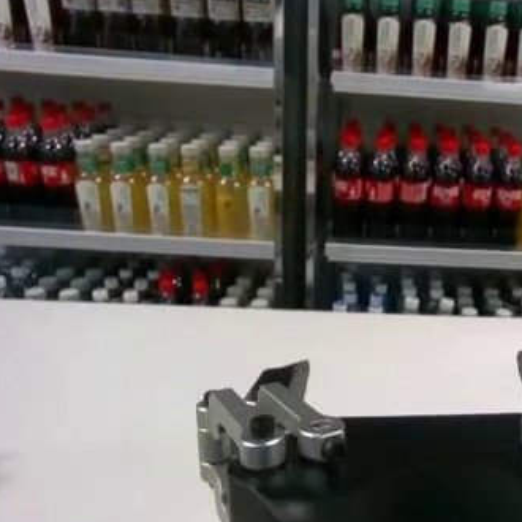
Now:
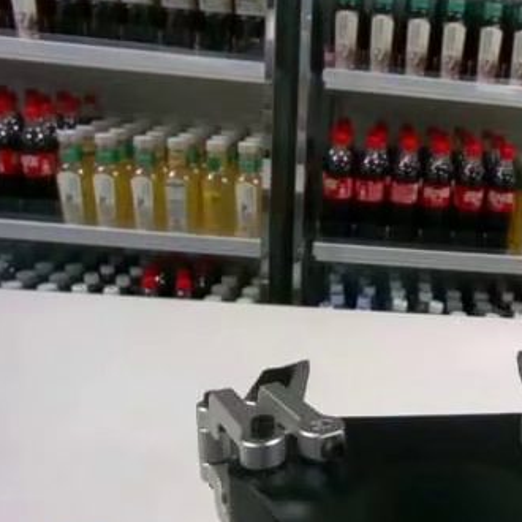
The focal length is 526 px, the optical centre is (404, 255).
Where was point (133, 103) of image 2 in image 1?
[147, 111]
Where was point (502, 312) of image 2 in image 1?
[513, 307]
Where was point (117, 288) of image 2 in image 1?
[136, 292]
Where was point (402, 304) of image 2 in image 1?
[414, 302]
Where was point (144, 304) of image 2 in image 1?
[165, 312]
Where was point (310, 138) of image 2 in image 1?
[320, 140]
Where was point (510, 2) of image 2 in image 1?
[514, 0]
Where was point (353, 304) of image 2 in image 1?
[366, 302]
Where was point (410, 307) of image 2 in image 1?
[421, 305]
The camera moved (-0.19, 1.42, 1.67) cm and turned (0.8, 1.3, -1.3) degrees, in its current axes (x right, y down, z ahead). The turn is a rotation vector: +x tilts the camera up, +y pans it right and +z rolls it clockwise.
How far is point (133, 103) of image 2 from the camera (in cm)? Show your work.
In image 1: (147, 111)
Lens distortion: small
With the camera's turn undone = (147, 111) rotated by (-0.8, -1.3, 1.3) degrees = (136, 111)
Shift in y = 111 - 103 = 8 px, too small to triangulate
Estimated depth ~ 130.9 cm
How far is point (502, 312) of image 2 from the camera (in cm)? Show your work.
In image 1: (513, 307)
Lens distortion: small
With the camera's turn undone = (513, 307) rotated by (-0.8, -1.3, 1.3) degrees = (499, 317)
Shift in y = 317 - 312 = 5 px, too small to triangulate
Estimated depth ~ 125.7 cm
